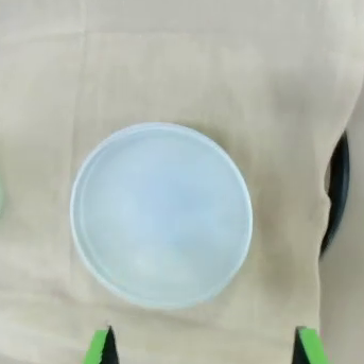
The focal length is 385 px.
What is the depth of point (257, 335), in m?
0.283
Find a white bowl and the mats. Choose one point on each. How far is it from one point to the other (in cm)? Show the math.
White bowl: at (163, 214), depth ≈ 26.1 cm
Mats: at (338, 200), depth ≈ 23.3 cm
Gap in the image plane ≈ 11.3 cm
Depth gap = 26.1 - 23.3 = 2.8 cm
Distance = √(gap in the image plane² + depth gap²) = √(11.3² + 2.8²) = 11.6 cm
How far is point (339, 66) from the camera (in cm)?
21.5
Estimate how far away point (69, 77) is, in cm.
26.1
